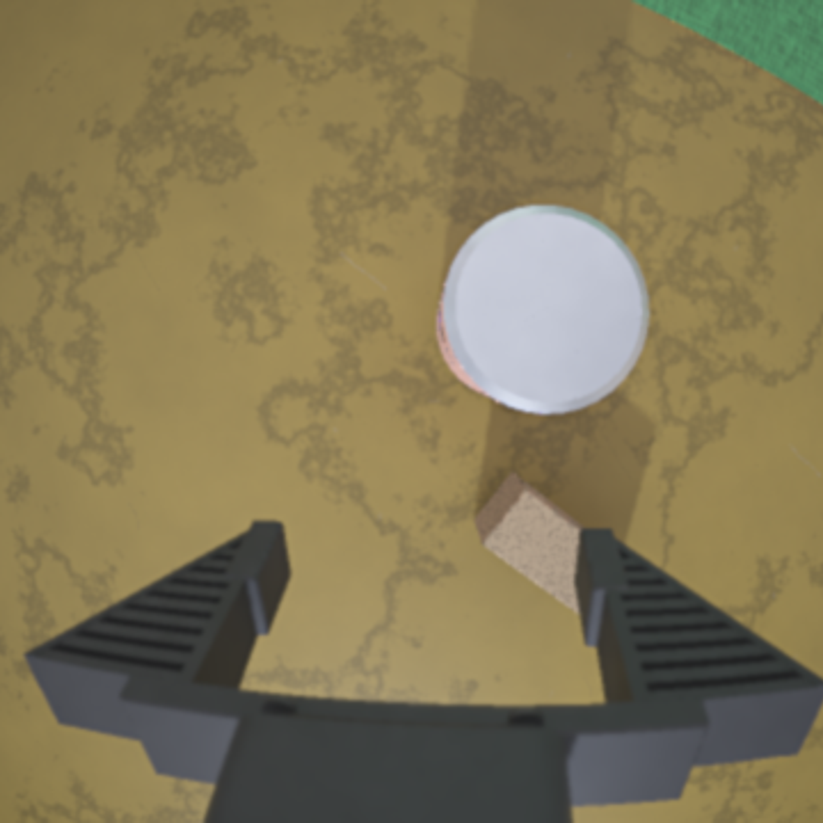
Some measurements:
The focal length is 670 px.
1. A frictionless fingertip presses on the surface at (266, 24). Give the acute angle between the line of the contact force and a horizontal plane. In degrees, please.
About 90°.
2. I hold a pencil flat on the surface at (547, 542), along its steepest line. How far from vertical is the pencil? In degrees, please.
About 90°.
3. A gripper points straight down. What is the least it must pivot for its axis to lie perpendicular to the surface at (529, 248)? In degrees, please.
About 0°.
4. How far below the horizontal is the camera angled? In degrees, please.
About 86°.
